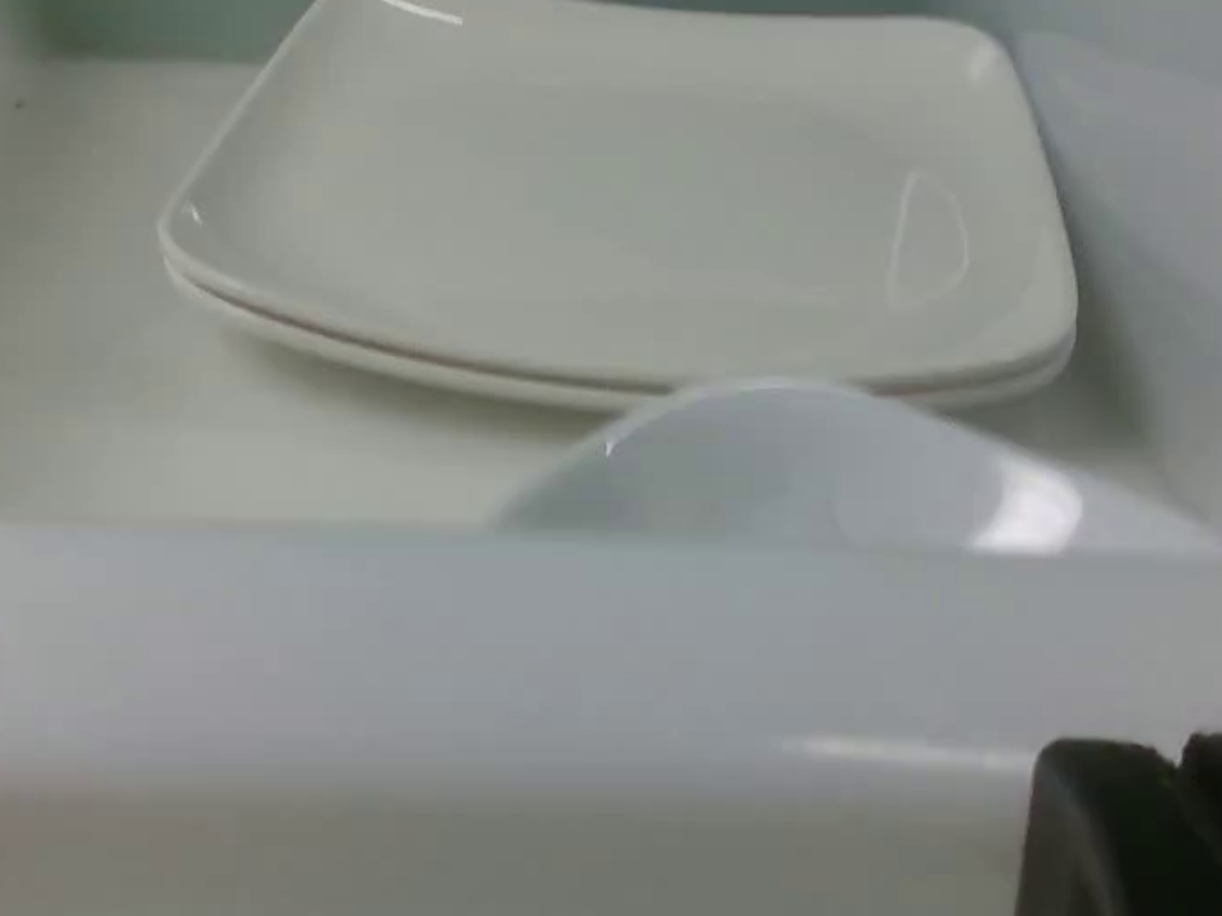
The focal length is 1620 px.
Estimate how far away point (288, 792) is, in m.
0.128
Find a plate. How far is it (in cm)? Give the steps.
Position in the image: (632, 211)
Endpoints: (197, 163), (1070, 244)
Size in the image = √((1070 - 197)² + (244 - 163)²) = 877 px
Physical size ≈ 24.2 cm
Depth = focal length × physical size / size in the image = 1620 × 24.2 / 877 = 44.7 cm
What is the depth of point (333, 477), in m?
0.374
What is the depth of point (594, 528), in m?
0.312
